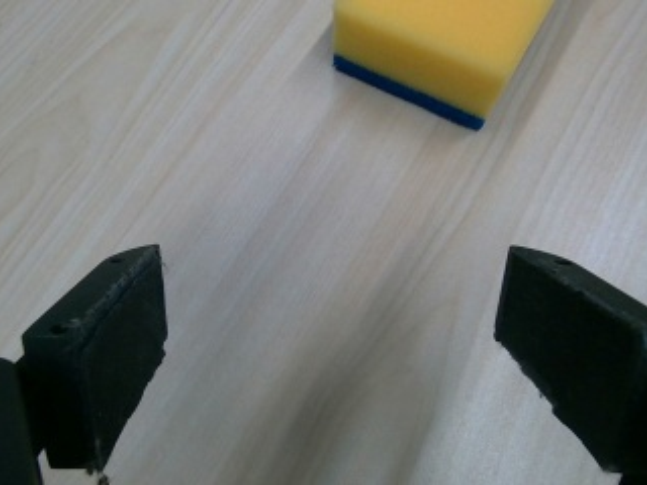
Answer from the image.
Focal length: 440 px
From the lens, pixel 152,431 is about 151 mm away.
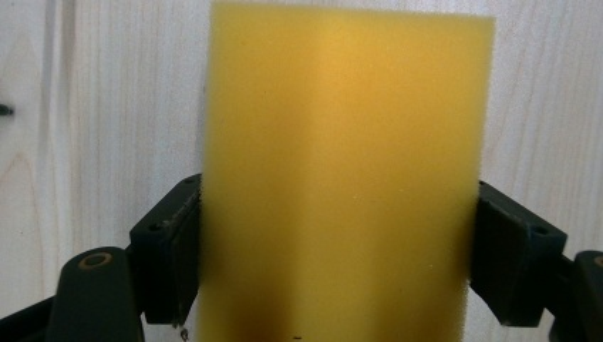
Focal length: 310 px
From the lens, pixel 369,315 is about 75 mm away.
